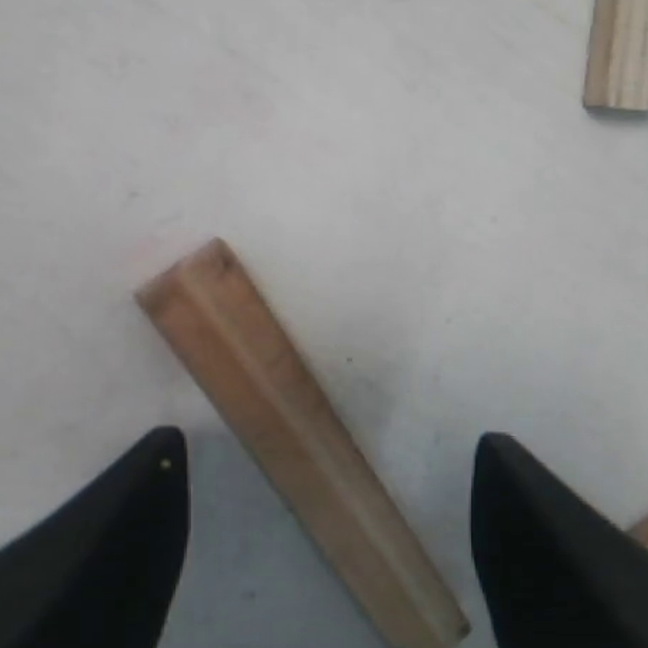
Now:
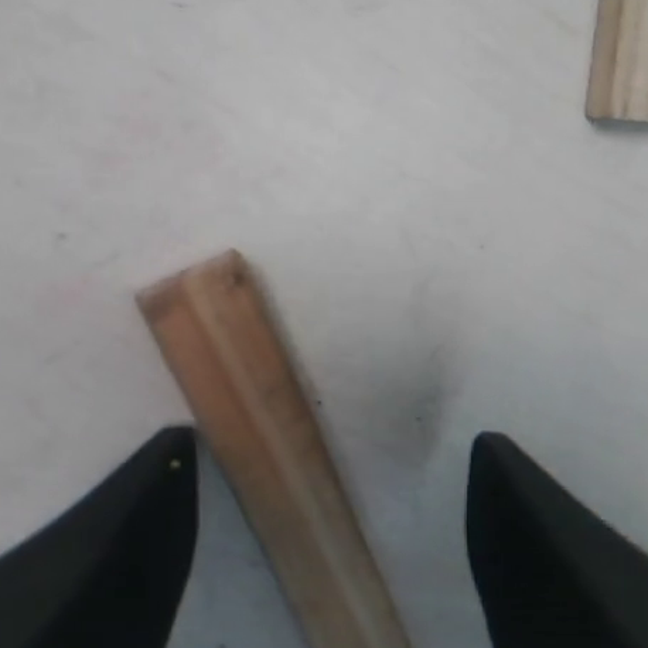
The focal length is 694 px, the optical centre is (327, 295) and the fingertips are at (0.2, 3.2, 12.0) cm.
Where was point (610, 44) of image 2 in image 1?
[605, 42]
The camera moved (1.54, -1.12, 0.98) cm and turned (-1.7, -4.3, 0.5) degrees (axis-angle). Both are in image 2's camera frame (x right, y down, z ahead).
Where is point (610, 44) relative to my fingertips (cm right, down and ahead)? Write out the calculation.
Same point in image 1: (605, 42)
Lens distortion: small
Corrected for the turn = (605, 42) rotated by (1.7, 4.3, -0.5) degrees = (669, 7)
Disparity in x = 669 − 610 = 59 px
Pixels from centre = 669 − 327 = 342 px
Depth = (focal length × move right − pixels from centre × move ahead) / disparity = (694 × 1.54 − 342 × 0.98) / 59 = (1068.76 − 335.16) / 59 = 733.6 / 59 = 12.4 cm
Right of the camera = (x − centre x) × depth / focal length = (610 − 327) × 12.4 / 694 = 5.1 cm
Down from the camera = (y − centre y) × depth / focal length = (44 − 295) × 12.4 / 694 = -4.5 cm
From the fingertips = (right, down, depth) − fingertips = (5.1, -4.5, 12.4) − (0.2, 3.2, 12.0) = (4.9, -7.7, 0.4) cm
Would the fingertips close on that exact spot? no
